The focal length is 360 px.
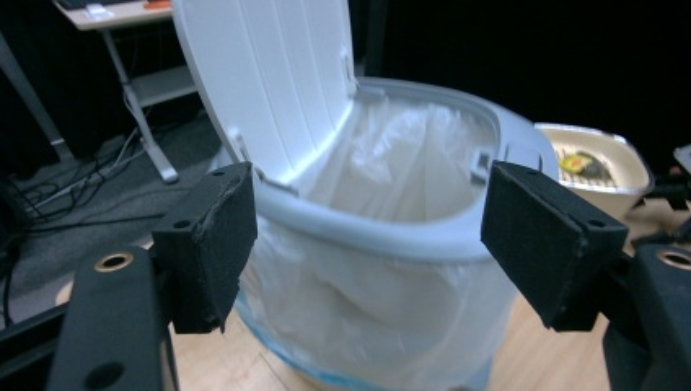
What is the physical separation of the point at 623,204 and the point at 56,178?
2243 mm

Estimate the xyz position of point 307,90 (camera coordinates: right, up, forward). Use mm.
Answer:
(-28, 77, 258)

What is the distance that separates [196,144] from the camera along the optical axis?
2.02 m

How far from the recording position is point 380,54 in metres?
1.63

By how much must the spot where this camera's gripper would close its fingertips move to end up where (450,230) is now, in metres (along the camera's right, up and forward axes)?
(0.046, -0.021, 0.063)

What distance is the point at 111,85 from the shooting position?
184.3 cm

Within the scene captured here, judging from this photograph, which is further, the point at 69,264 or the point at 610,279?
the point at 69,264

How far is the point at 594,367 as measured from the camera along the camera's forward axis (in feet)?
1.18

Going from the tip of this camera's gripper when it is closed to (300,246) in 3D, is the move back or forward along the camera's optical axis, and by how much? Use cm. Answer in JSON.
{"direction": "forward", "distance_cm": 8.0}

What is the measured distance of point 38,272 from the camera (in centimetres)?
131.4

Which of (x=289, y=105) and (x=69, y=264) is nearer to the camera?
(x=289, y=105)

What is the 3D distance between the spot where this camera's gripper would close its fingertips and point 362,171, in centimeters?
21.9

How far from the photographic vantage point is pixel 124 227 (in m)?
1.50

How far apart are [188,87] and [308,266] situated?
2011 mm

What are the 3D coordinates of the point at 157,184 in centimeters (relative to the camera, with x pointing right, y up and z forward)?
(-92.2, 5.4, 172.4)

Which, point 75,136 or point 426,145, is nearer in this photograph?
point 426,145

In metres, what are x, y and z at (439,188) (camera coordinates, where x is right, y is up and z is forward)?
(0.084, 0.007, 0.317)

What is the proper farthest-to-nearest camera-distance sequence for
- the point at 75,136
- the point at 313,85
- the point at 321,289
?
the point at 75,136 > the point at 313,85 > the point at 321,289

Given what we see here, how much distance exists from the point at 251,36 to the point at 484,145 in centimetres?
17.6

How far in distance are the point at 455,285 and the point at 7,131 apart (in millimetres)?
2263

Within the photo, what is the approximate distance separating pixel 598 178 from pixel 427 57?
1.27 m

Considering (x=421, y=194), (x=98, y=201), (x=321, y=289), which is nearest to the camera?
(x=321, y=289)

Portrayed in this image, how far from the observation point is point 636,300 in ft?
0.20

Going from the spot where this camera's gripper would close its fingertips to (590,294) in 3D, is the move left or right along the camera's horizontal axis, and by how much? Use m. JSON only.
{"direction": "right", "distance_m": 0.045}

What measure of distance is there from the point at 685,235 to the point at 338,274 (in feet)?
1.62

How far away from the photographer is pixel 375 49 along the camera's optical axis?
5.416 ft

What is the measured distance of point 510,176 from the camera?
9.1 centimetres
